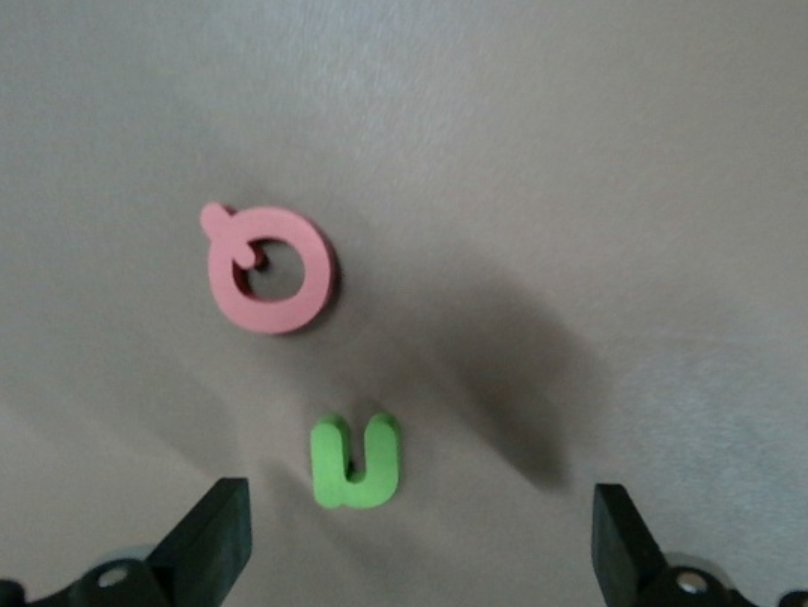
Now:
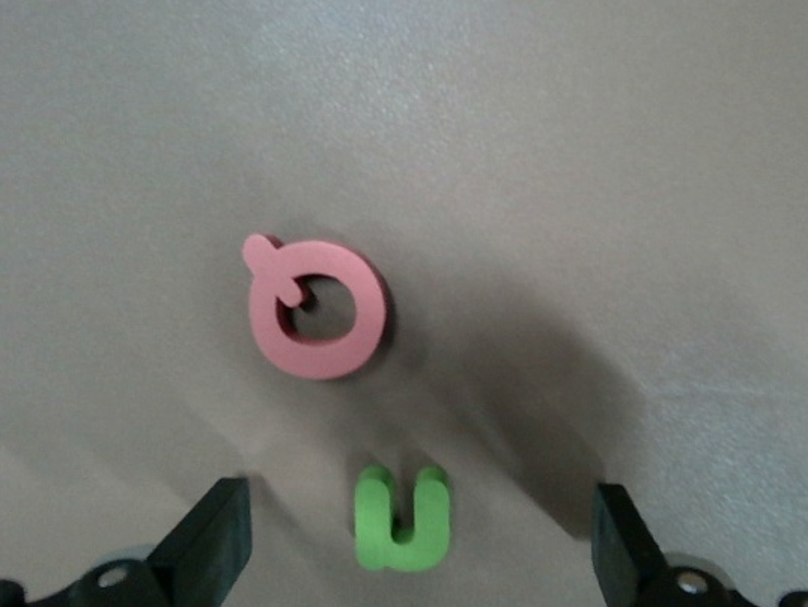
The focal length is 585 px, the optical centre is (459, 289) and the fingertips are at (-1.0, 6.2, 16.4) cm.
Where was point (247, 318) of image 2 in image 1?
[207, 281]
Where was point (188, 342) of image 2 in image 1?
[156, 305]
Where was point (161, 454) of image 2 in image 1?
[137, 409]
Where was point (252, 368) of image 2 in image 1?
[214, 326]
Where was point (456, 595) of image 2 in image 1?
[408, 531]
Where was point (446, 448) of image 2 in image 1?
[393, 395]
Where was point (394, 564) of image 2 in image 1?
[349, 501]
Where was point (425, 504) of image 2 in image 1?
[375, 446]
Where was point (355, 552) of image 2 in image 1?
[313, 491]
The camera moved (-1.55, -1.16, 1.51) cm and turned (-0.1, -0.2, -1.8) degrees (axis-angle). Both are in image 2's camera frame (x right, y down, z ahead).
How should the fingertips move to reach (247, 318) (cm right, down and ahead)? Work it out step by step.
Match in image 1: (207, 281)
Lens distortion: small
Corrected for the turn = (207, 281) rotated by (0.1, 0.2, 1.8) degrees = (210, 272)
Shift in y = 272 - 318 = -46 px
Pixels from centre = 272 - 289 = -17 px
Depth = (focal length · move down - pixels from centre · move ahead) / shift = (585 · (-1.16) - (-17) · 1.51) / (-46) = (-678.6 - (-25.67)) / (-46) = -652.93 / (-46) = 14.2 cm
Right of the camera = (x - centre x) · depth / focal length = (247 - 459) · 14.2 / 585 = -5.1 cm
Down from the camera = (y - centre y) · depth / focal length = (318 - 289) · 14.2 / 585 = 0.7 cm
From the fingertips = (right, down, depth) - fingertips = (-5.1, 0.7, 14.2) - (-1.0, 6.2, 16.4) = (-4.1, -5.5, -2.2) cm
Between the fingers? no
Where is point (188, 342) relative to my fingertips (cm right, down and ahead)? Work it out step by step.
Match in image 1: (156, 305)
Lens distortion: small
Corrected for the turn = (156, 305) rotated by (0.1, 0.2, 1.8) degrees = (158, 294)
Shift in y = 294 - 342 = -48 px
Pixels from centre = 294 - 289 = 5 px
Depth = (focal length · move down - pixels from centre · move ahead) / shift = (585 · (-1.16) - 5 · 1.51) / (-48) = (-678.6 - 7.55) / (-48) = -686.15 / (-48) = 14.3 cm
Right of the camera = (x - centre x) · depth / focal length = (188 - 459) · 14.3 / 585 = -6.6 cm
Down from the camera = (y - centre y) · depth / focal length = (342 - 289) · 14.3 / 585 = 1.3 cm
From the fingertips = (right, down, depth) - fingertips = (-6.6, 1.3, 14.3) - (-1.0, 6.2, 16.4) = (-5.6, -4.9, -2.1) cm
Between the fingers? no
